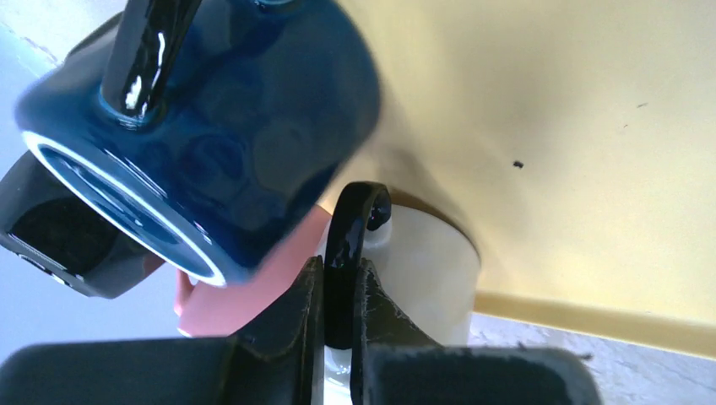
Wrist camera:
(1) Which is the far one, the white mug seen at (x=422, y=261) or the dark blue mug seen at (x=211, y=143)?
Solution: The white mug, by depth.
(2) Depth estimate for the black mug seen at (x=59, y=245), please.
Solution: The depth is 14.0 centimeters.
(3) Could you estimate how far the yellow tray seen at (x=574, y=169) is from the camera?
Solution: Roughly 12.3 centimeters from the viewpoint.
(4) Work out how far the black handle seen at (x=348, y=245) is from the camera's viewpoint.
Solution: Roughly 12.0 centimeters.
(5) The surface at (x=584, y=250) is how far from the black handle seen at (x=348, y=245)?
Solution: ~10.2 centimeters
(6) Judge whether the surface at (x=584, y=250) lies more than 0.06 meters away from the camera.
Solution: Yes
